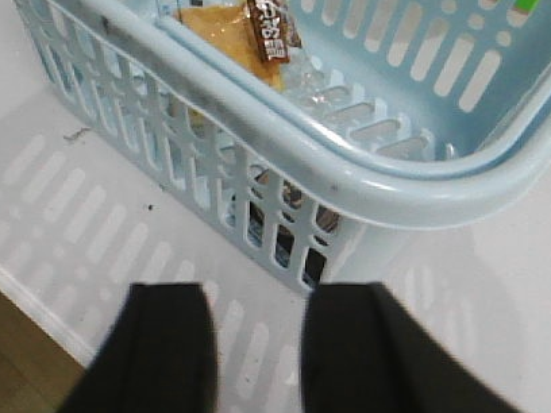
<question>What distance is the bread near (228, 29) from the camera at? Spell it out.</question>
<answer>forty-two centimetres</answer>
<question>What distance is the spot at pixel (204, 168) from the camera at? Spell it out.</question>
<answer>thirty-four centimetres</answer>
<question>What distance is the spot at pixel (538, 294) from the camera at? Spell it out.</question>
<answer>forty-two centimetres</answer>
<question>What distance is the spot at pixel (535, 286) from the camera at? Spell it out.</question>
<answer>forty-two centimetres</answer>
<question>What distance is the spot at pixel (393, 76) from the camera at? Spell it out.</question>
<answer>forty-six centimetres</answer>
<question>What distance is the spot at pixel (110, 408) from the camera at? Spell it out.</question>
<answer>eight centimetres</answer>
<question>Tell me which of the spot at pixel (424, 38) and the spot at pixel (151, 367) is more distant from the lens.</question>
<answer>the spot at pixel (424, 38)</answer>
